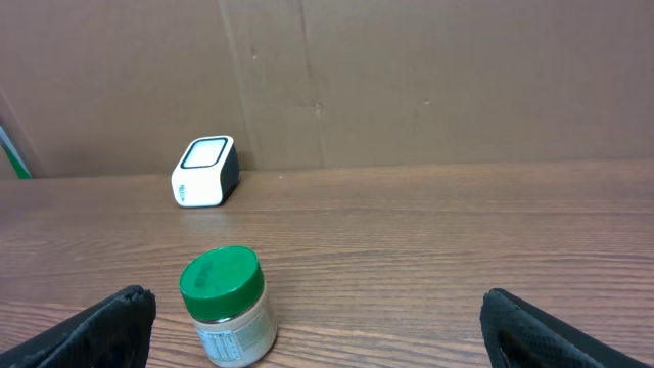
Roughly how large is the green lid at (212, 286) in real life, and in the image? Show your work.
Real span: about 6.1 cm
Opposite edges: (183, 296), (261, 270)
Apparent span = sqrt((261 - 183)^2 + (296 - 270)^2) = 82 px
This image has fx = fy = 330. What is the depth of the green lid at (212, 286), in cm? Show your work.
Depth = focal length * real span / apparent span = 330 * 6.1 / 82 = 24.5 cm
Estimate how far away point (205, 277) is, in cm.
26.9
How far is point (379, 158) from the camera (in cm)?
63.1
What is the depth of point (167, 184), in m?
0.691
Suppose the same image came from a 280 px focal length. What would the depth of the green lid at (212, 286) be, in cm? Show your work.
Depth = focal length * real span / apparent span = 280 * 6.1 / 82 = 20.8 cm
